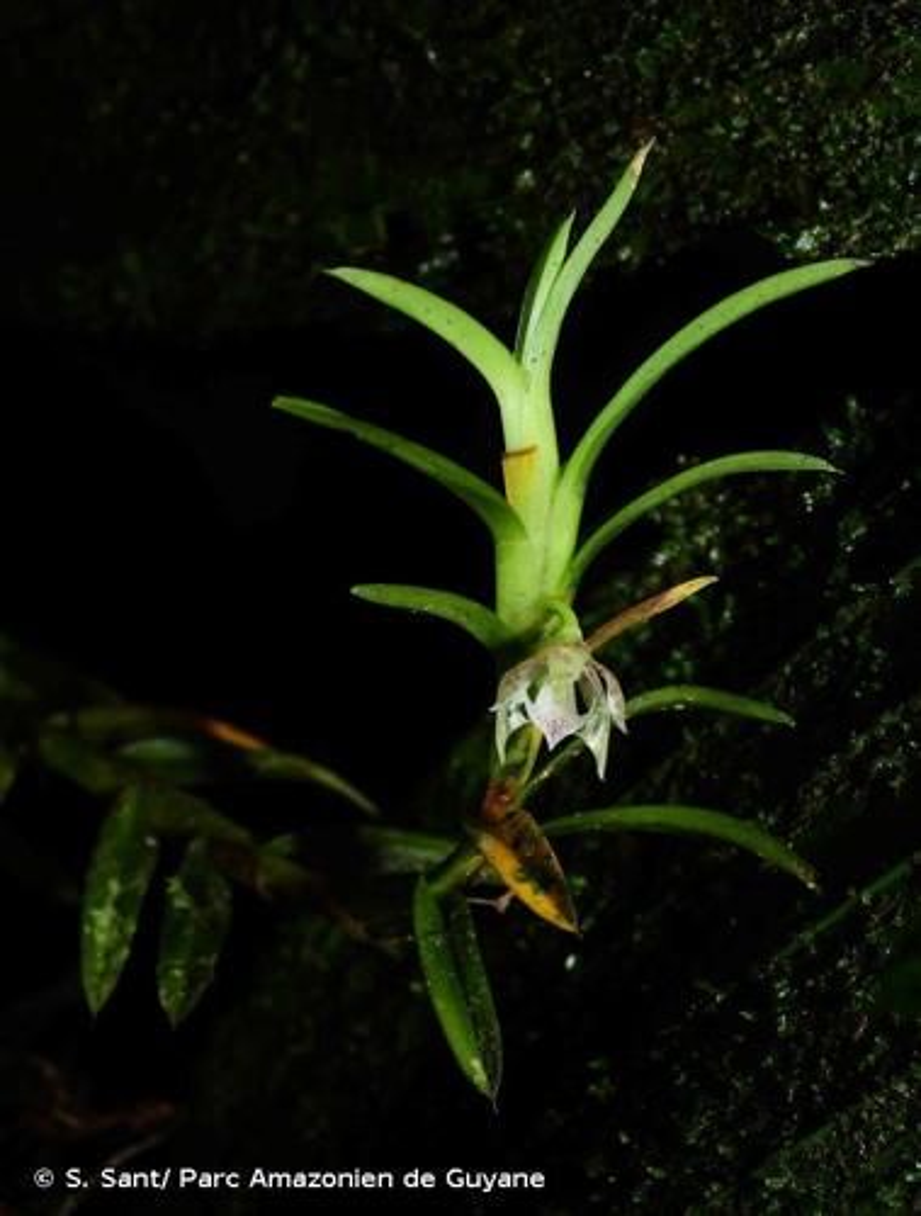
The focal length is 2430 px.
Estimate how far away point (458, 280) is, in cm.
34.2
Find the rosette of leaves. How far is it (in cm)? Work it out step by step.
Pixel: (552, 592)
Edge pixels: (494, 1088), (647, 147)
Size in pixels = √((647 - 494)² + (1088 - 147)²) = 953 px
Real size ≈ 10.5 cm
Distance from the camera = focal length · real size / size in pixels = 2430 · 10.5 / 953 = 26.8 cm
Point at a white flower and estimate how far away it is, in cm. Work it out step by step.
Pixel: (560, 701)
Edge pixels: (499, 696), (623, 706)
Size in pixels = √((623 - 499)² + (706 - 696)²) = 124 px
Real size ≈ 1.3 cm
Distance from the camera = focal length · real size / size in pixels = 2430 · 1.3 / 124 = 25.5 cm
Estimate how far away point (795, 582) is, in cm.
30.1
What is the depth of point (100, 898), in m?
0.32
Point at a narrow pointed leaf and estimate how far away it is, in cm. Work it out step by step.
Pixel: (684, 348)
Edge pixels: (564, 470), (851, 259)
Size in pixels = √((851 - 564)² + (470 - 259)²) = 356 px
Real size ≈ 3.9 cm
Distance from the camera = focal length · real size / size in pixels = 2430 · 3.9 / 356 = 26.6 cm
